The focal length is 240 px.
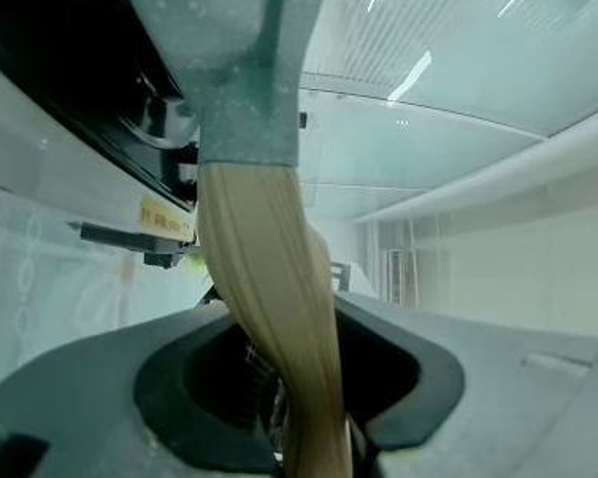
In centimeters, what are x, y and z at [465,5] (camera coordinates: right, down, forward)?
(39.9, -50.7, 31.9)

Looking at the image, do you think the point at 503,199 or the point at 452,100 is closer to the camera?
the point at 452,100

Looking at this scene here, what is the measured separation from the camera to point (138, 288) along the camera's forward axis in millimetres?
244

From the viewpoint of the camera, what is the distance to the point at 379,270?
3738 millimetres

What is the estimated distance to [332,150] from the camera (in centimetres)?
117.9

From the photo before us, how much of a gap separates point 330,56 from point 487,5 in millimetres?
432

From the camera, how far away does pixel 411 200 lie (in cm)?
237.1

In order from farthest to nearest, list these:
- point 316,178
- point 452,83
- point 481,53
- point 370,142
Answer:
point 316,178
point 370,142
point 452,83
point 481,53

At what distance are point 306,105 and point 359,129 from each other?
28.9 centimetres

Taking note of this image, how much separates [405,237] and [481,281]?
1447 mm

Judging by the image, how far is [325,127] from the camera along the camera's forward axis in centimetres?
94.2

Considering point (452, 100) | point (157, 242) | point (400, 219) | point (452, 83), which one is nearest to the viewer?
point (157, 242)

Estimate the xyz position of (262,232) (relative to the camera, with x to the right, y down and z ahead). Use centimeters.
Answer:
(-1.1, -0.2, 7.3)

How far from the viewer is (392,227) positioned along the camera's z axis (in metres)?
3.857

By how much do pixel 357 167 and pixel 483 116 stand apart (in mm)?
789

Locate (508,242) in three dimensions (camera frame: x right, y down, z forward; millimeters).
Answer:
(2149, 147, 2081)

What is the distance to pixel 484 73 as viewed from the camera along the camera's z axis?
52.3 cm

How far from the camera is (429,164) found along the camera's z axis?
1.318 m

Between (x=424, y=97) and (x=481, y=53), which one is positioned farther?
(x=424, y=97)

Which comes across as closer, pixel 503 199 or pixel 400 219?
pixel 503 199

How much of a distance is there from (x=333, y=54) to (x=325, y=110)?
27.9 centimetres

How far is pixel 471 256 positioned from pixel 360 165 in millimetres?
2194

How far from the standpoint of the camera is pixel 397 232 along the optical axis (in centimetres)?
385.5
